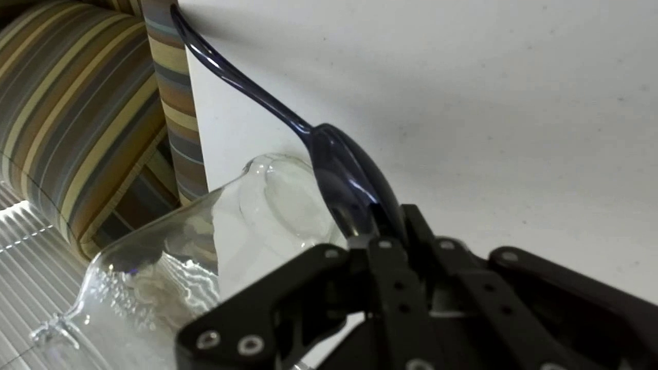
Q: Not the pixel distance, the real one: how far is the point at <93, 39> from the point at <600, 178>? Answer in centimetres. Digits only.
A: 73.7
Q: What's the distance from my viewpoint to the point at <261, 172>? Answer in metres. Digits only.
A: 0.262
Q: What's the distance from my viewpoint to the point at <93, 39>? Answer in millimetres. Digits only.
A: 634
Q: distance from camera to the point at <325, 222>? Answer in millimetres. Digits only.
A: 264
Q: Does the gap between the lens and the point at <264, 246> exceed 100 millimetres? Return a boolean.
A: True
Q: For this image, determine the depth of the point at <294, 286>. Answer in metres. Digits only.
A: 0.103
